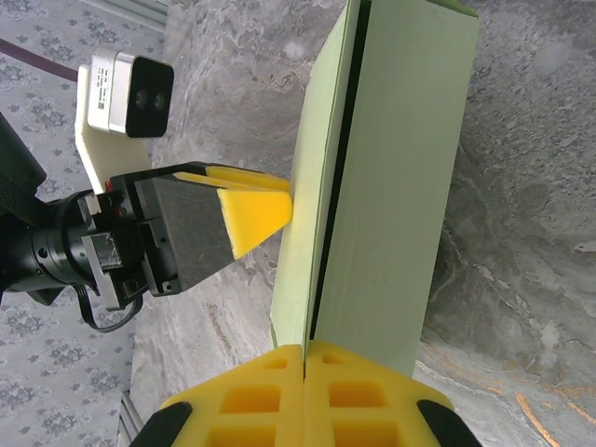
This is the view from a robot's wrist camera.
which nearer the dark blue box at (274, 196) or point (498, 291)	No dark blue box visible
paper box position in the image	(400, 186)
